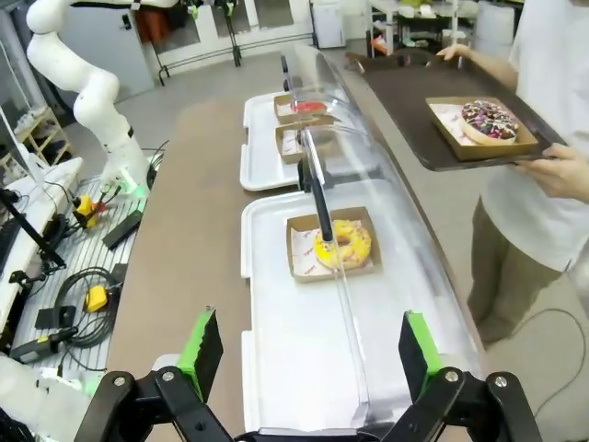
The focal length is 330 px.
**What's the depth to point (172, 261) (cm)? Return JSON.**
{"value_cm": 61.7}

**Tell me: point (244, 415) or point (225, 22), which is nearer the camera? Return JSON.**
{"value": "point (244, 415)"}

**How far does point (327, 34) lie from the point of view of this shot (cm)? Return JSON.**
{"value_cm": 368.0}

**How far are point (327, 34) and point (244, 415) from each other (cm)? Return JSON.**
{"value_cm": 425.8}

